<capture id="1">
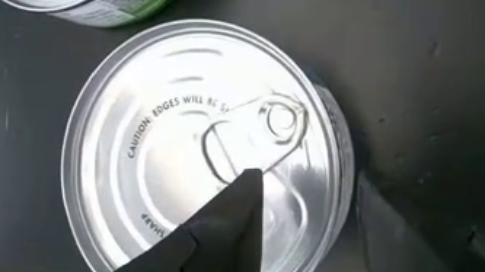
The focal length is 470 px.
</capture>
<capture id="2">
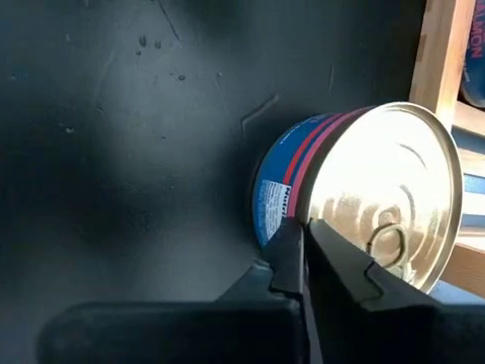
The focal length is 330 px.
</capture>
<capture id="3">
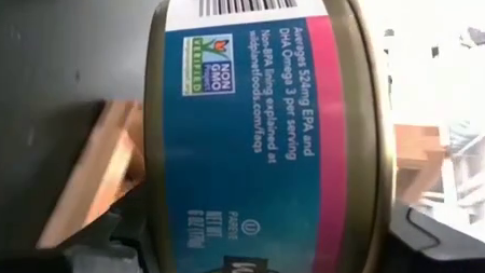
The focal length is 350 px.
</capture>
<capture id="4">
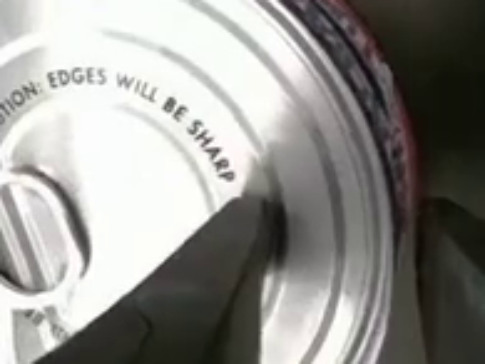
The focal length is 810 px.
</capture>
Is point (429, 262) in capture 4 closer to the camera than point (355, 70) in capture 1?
yes
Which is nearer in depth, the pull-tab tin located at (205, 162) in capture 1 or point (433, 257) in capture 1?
point (433, 257) in capture 1
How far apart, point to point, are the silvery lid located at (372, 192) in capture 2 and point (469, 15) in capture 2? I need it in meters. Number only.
0.119
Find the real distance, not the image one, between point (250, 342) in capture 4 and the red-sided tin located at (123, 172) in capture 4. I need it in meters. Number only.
0.027
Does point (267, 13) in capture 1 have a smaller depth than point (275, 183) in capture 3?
no
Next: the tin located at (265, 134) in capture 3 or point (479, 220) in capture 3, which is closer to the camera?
tin located at (265, 134) in capture 3
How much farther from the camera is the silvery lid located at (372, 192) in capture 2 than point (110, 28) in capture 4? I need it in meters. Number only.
0.021
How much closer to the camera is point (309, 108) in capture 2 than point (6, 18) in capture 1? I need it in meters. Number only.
0.051
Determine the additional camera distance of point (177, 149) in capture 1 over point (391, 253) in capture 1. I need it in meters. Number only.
0.066
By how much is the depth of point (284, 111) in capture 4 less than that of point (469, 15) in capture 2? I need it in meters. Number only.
0.061
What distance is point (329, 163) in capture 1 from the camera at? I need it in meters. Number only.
0.127
